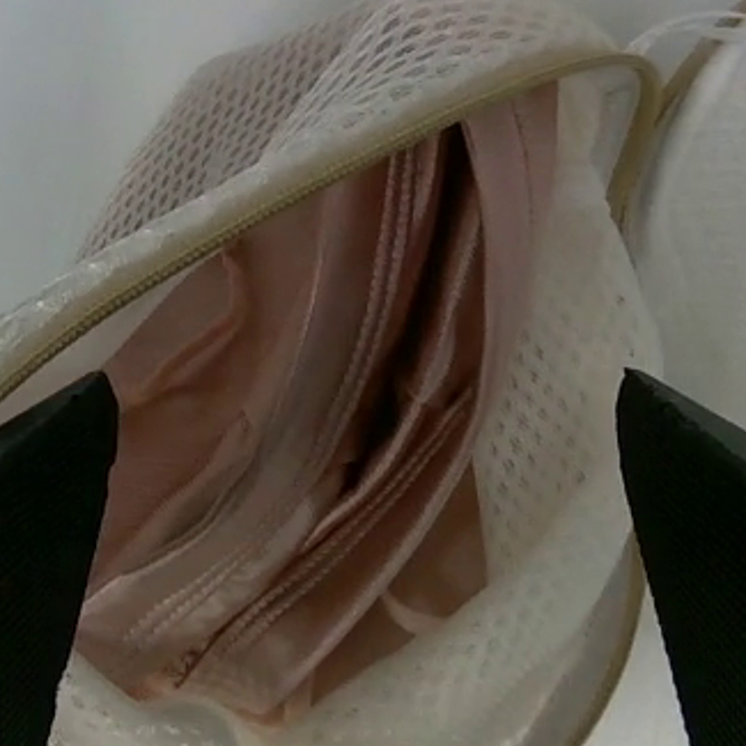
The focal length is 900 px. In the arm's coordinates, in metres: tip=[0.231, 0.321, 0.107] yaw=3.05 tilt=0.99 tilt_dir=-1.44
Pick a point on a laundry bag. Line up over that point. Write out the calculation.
Laundry bag: pixel (361, 306)
Going straight down, the gripper lands at: (403, 387)
Gap right in the picture ~ -0.006 m
Gap up in the picture ~ 0.015 m
Picture right, in the arm's axes = (cos(yaw), sin(yaw)) = (cos(3.05), sin(3.05)) = (-0.996, 0.091)
Picture up, in the arm's axes = (-sin(yaw), cos(yaw)) = (-0.091, -0.996)
Move = gap right * picture right + gap up * picture up = -0.006 * (-0.996, 0.091) + 0.015 * (-0.091, -0.996) = (0.005, -0.015) m
New position = tip + move = (0.231, 0.321) + (0.005, -0.015) = (0.236, 0.306) m
Length of the move = sqrt(0.005**2 + (-0.015)**2) = 0.016 m
Lined up before moving (within 0.02 m)? 0.016 < 0.02, so yes
